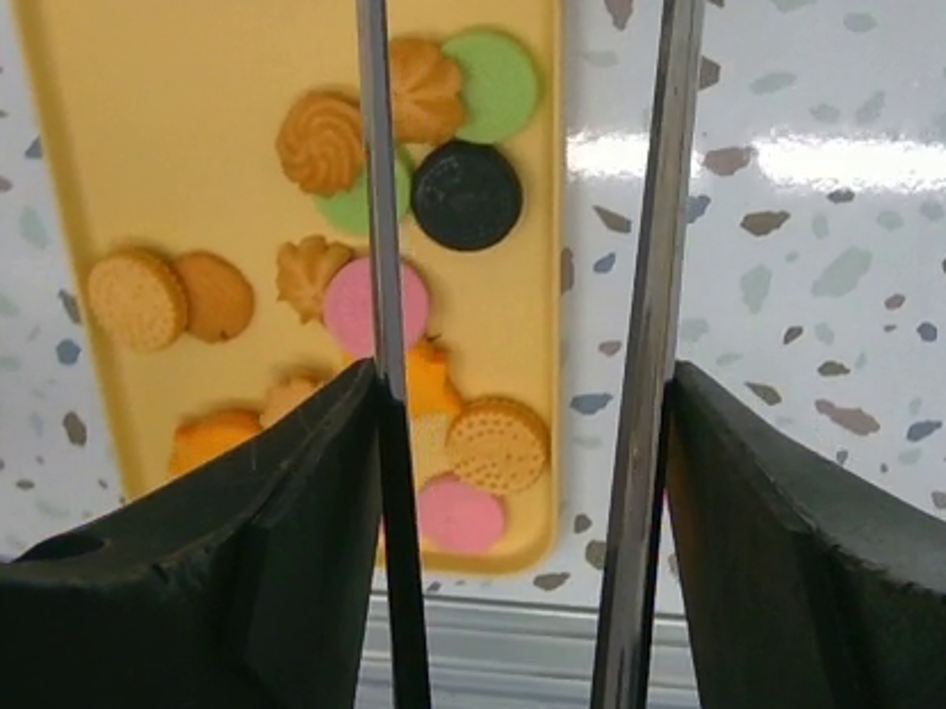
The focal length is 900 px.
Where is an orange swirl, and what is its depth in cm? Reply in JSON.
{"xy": [320, 140], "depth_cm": 35.3}
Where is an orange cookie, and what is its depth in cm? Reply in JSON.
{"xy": [133, 288], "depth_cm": 39.4}
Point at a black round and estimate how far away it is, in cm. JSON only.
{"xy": [466, 185], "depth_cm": 36.1}
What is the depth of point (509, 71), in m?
0.34
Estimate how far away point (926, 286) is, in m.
0.37
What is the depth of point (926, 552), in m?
0.07
